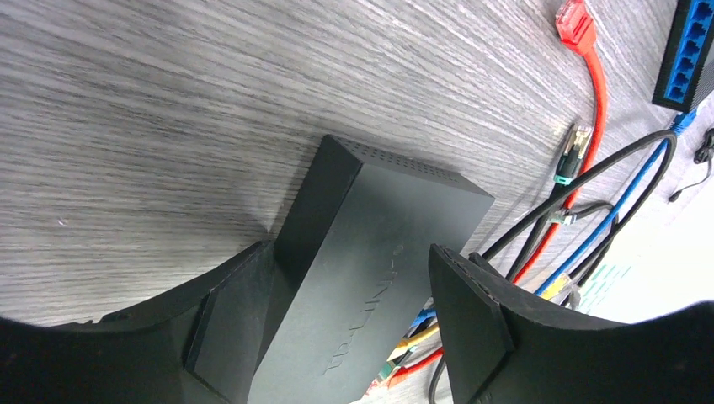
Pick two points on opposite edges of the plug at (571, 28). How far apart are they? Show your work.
Real size ≈ 1.8 cm
Edges: (559, 34), (593, 20)
Size in pixels = √((593 - 559)² + (34 - 20)²) = 37 px
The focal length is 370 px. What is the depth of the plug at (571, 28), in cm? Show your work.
Depth = focal length × real size / size in pixels = 370 × 1.8 / 37 = 18.0 cm
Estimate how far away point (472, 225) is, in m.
0.189
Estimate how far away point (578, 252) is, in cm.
38.8
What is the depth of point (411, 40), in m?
0.137
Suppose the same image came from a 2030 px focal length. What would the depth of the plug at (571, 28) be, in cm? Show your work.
Depth = focal length × real size / size in pixels = 2030 × 1.8 / 37 = 98.8 cm
